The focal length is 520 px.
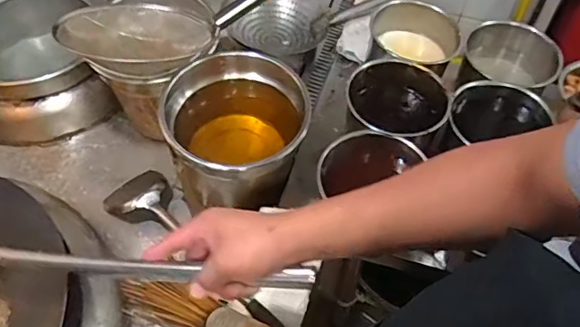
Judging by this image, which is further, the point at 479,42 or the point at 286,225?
the point at 479,42

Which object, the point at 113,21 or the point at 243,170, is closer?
the point at 243,170

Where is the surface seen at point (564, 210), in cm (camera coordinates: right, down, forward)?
(24.3, 4.2, 46.0)

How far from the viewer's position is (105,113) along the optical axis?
1.037m

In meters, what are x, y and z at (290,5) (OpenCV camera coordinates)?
(0.002, -0.363, 1.182)

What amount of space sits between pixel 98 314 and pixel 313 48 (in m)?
0.690

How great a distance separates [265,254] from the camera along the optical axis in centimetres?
50.7

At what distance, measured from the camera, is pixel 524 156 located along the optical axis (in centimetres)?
45.0

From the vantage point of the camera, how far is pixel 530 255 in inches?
11.64

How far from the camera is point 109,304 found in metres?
0.768

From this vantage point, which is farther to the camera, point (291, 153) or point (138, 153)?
point (138, 153)

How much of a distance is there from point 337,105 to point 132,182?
41.5 centimetres

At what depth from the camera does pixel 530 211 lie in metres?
0.464

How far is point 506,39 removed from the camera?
3.312 feet

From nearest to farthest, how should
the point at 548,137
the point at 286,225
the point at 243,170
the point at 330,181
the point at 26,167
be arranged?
the point at 548,137, the point at 286,225, the point at 243,170, the point at 330,181, the point at 26,167

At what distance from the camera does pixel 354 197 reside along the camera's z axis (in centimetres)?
52.2

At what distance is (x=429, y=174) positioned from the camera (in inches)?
19.81

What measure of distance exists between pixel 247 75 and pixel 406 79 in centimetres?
28.4

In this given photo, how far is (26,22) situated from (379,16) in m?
0.709

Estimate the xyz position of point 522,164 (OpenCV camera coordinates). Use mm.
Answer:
(201, 1, 449)

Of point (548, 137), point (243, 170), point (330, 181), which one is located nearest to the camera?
point (548, 137)

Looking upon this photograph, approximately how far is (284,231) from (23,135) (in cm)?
74.2

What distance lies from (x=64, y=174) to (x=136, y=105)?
0.625 ft
